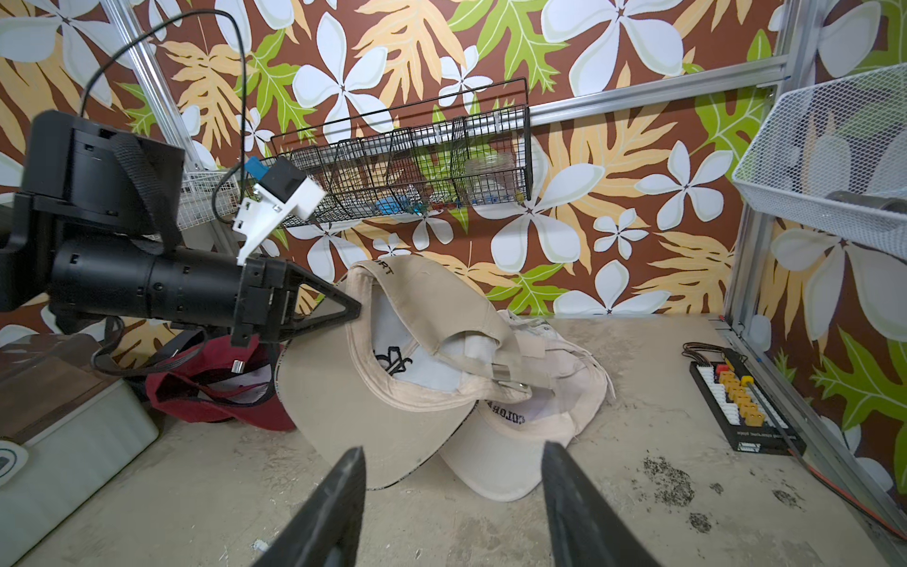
From the camera's perspective, should a hand pushing the beige baseball cap located at x=353, y=393 sideways away from the gripper start on its right or left side?

Right

To make the small metal buckle located at x=510, y=384 bump the beige baseball cap located at x=353, y=393 by a sideways shove, should the shove go rightward or leftward, as the camera sees it?

Leftward

